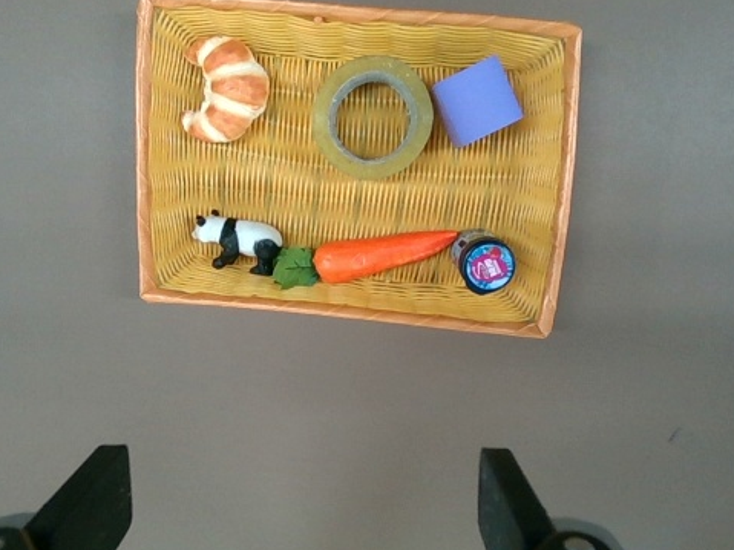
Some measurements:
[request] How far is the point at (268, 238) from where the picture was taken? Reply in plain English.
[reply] The point at (268, 238) appears at a camera distance of 58.6 cm.
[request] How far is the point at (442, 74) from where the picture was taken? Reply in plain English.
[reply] The point at (442, 74) appears at a camera distance of 58.2 cm.
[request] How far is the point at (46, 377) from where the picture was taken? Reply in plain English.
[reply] The point at (46, 377) appears at a camera distance of 63.8 cm.
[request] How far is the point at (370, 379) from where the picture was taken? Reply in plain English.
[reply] The point at (370, 379) appears at a camera distance of 63.8 cm.
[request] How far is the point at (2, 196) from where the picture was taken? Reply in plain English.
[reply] The point at (2, 196) appears at a camera distance of 60.7 cm.
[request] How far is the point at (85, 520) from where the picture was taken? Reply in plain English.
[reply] The point at (85, 520) appears at a camera distance of 12.4 cm.
